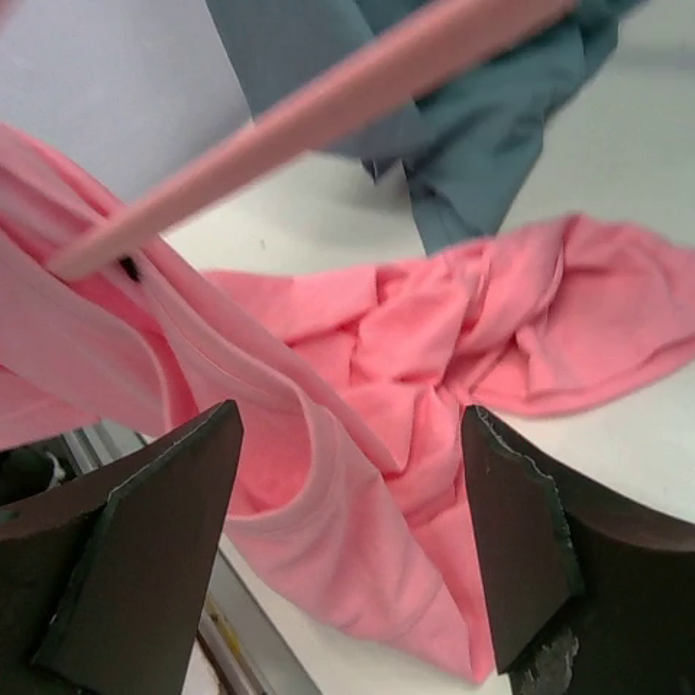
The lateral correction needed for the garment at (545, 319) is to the right.
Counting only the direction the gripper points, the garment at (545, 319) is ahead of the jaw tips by 6in.
